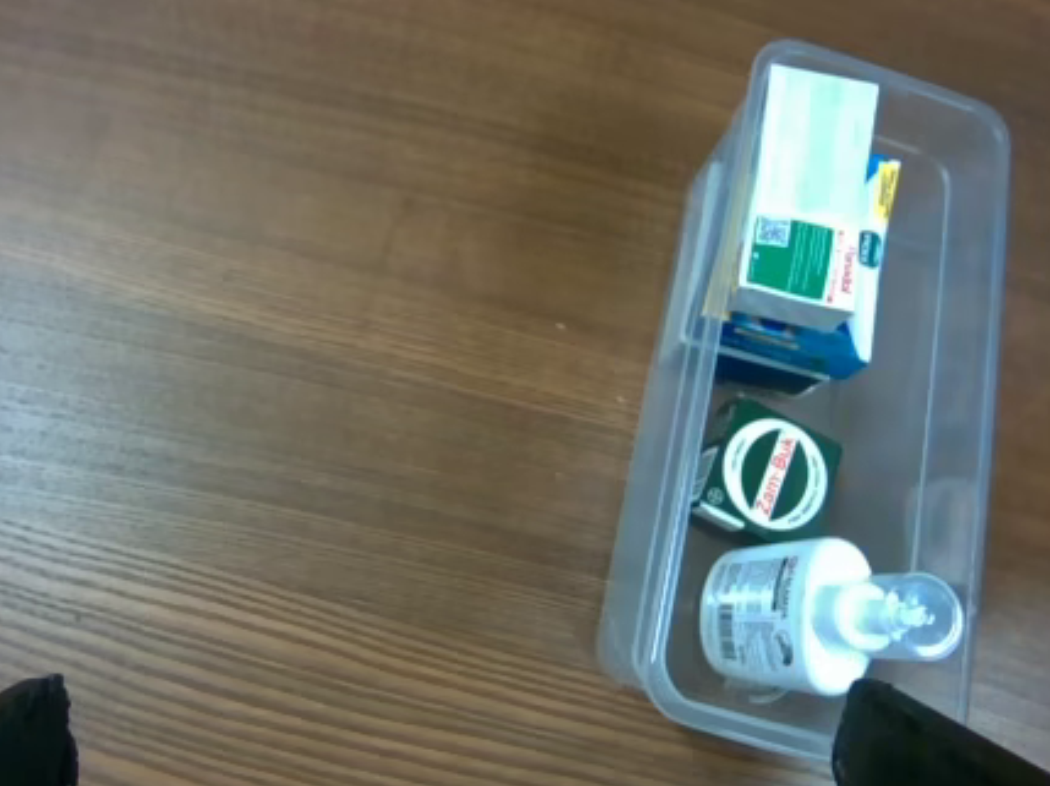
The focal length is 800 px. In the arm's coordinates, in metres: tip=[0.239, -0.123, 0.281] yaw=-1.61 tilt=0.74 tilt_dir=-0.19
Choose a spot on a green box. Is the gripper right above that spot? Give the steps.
Green box: pixel (769, 461)
Spot straight below the gripper: (365, 674)
Error right in the picture ≈ 0.195 m
Error up in the picture ≈ 0.105 m
Picture right, in the arm's axes = (cos(yaw), sin(yaw)) = (cos(-1.61), sin(-1.61)) = (-0.039, -0.999)
Picture up, in the arm's axes = (-sin(yaw), cos(yaw)) = (0.999, -0.039)
Move = error right · picture right + error up · picture up = 0.195 · (-0.039, -0.999) + 0.105 · (0.999, -0.039) = (0.097, -0.199) m
New position = tip + move = (0.239, -0.123) + (0.097, -0.199) = (0.336, -0.322) m
Length of the move = √(0.097² + (-0.199)²) = 0.221 m
Lined up (within 0.02 m)? 0.221 ≥ 0.02, so no
